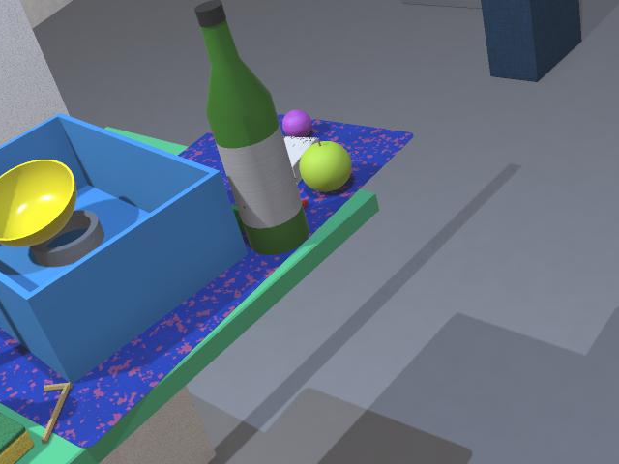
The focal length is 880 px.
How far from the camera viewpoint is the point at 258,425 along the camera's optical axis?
6.981 ft

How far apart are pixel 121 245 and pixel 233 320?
0.149 metres

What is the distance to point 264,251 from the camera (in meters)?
1.050

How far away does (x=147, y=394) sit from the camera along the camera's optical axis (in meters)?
0.899

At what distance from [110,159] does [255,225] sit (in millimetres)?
281

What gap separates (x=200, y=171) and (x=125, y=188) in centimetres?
23.7

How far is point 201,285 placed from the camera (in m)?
1.026

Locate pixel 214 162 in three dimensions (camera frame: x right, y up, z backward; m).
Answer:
(-0.139, 0.101, -1.279)

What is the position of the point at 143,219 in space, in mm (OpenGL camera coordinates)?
(-180, 13, -948)

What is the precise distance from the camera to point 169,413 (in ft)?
6.347

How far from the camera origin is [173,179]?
3.543 ft

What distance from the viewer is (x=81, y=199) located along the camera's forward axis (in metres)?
1.276

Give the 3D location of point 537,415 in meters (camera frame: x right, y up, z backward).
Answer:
(0.506, -0.407, -1.958)

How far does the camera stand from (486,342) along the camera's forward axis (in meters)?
2.182

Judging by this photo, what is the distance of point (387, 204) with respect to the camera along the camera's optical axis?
2.793 metres

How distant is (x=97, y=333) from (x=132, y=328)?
0.045m
